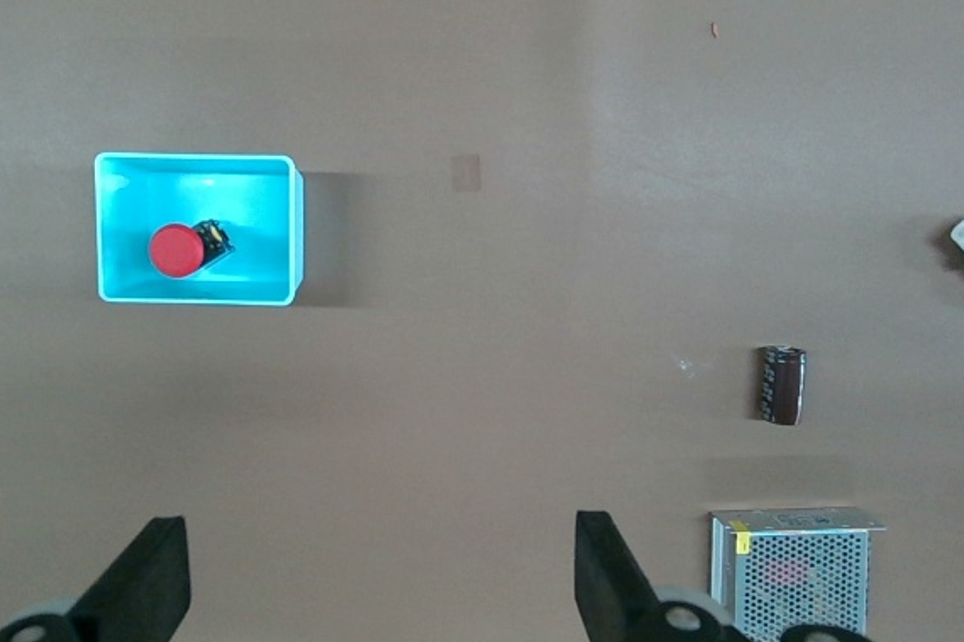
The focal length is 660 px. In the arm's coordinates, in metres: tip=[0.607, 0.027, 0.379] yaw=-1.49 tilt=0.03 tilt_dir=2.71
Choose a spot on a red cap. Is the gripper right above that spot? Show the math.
Red cap: at (175, 244)
Spot straight below the gripper: (422, 303)
Gap right in the image ≈ -0.171 m
Gap up in the image ≈ 0.057 m
Image right, in the arm's axes = (cos(yaw), sin(yaw)) = (cos(-1.49), sin(-1.49)) = (0.081, -0.997)
Image up, in the arm's axes = (-sin(yaw), cos(yaw)) = (0.997, 0.081)
Move = gap right · image right + gap up · image up = -0.171 · (0.081, -0.997) + 0.057 · (0.997, 0.081) = (0.043, 0.175) m
Goal = tip + move = (0.607, 0.027) + (0.043, 0.175) = (0.650, 0.202) m
Length of the move = √(0.043² + 0.175²) = 0.180 m
Lined up (within 0.02 m)? 0.180 ≥ 0.02, so no
